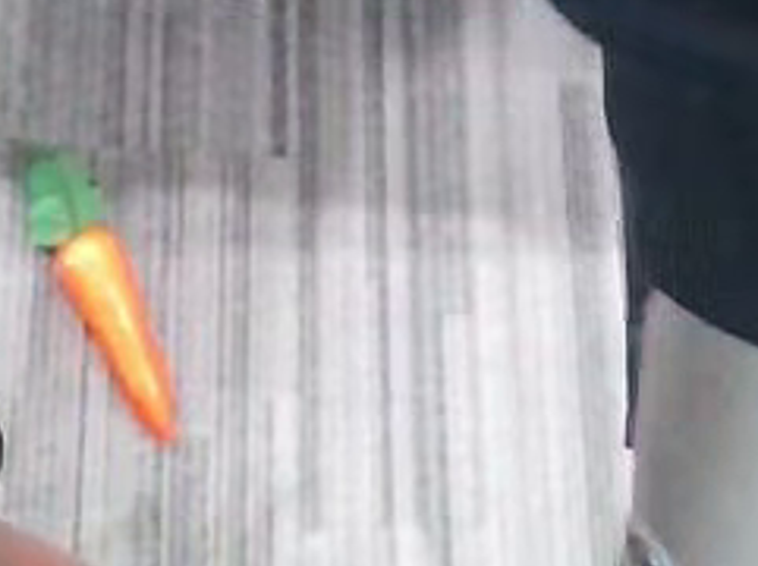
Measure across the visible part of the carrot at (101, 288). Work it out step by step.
Physical span: about 19.7 cm
Edge pixels: (38, 162), (175, 435)
Span in pixels = sqrt((175 - 38)^2 + (435 - 162)^2) = 305 px
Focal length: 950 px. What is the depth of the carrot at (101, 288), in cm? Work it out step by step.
Distance = focal length * physical span / span in pixels = 950 * 19.7 / 305 = 61.4 cm
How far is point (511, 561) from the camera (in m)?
0.66
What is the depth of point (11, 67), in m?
0.63
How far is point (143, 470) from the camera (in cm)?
60.1
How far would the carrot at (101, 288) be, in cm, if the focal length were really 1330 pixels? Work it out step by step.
Distance = focal length * physical span / span in pixels = 1330 * 19.7 / 305 = 85.9 cm
